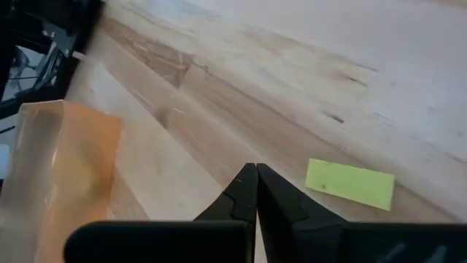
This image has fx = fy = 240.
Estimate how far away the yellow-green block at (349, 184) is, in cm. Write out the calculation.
Real size ≈ 1.8 cm
Opposite edges: (347, 198), (353, 167)
Apparent size = sqrt((353 - 347)^2 + (198 - 167)^2) = 32 px
Distance from the camera = focal length * real size / apparent size = 240 * 1.8 / 32 = 13.5 cm
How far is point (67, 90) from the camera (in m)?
0.45
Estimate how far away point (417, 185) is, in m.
0.13
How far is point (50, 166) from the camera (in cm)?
39.1
